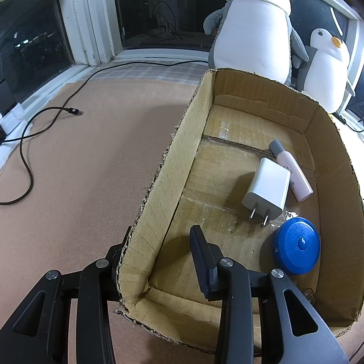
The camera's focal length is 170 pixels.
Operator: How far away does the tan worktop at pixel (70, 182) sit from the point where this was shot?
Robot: 15.7 cm
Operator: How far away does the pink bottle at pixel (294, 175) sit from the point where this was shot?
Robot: 14.5 cm
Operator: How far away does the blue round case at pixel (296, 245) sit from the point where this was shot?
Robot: 10.8 cm
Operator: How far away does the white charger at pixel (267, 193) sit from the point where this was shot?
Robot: 12.7 cm
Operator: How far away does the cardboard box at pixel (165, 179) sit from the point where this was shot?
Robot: 10.0 cm
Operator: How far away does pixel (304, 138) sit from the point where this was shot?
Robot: 20.3 cm
